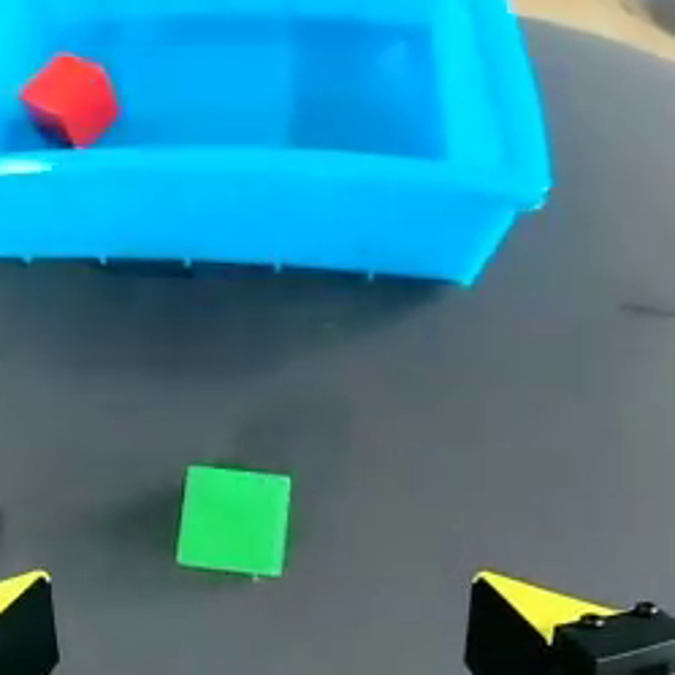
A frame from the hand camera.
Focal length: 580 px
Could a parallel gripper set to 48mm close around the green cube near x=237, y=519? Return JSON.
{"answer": true}

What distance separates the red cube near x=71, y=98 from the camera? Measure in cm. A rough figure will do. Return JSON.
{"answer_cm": 21}

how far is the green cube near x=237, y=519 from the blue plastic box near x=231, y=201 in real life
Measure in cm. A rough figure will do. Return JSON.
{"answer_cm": 9}

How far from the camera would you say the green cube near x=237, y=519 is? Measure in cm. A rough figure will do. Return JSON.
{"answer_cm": 16}

